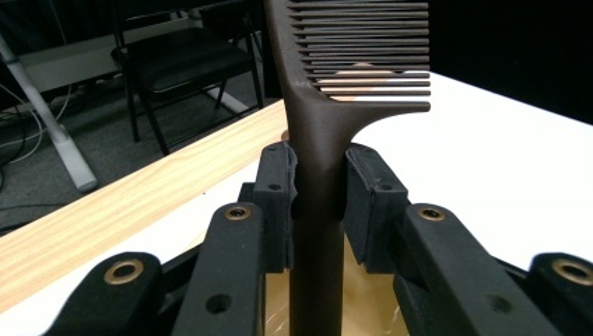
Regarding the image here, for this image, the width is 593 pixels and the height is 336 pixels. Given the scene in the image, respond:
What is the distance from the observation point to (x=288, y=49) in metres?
0.104

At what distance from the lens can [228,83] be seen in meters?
1.772

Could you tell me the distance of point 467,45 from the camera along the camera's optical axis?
38.70 inches

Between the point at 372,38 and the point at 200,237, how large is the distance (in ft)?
0.666

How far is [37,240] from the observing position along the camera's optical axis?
270 millimetres

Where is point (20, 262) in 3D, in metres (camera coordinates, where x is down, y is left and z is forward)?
(0.079, 0.232, 0.253)

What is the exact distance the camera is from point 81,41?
4.593 ft

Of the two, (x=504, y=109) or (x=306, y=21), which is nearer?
(x=306, y=21)

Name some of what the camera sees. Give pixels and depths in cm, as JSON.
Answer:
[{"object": "comb", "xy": [329, 105], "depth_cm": 9.9}]

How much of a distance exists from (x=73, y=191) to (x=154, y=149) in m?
0.346

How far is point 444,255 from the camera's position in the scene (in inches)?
2.37

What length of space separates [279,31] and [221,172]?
25.1 centimetres

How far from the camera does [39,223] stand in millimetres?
284

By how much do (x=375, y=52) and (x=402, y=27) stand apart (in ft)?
0.041

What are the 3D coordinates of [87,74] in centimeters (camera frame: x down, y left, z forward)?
(-41.0, 91.9, 132.2)

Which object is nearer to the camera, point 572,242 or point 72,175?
point 572,242

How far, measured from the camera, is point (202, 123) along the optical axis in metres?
1.482

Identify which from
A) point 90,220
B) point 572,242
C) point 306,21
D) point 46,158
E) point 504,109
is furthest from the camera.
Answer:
point 46,158
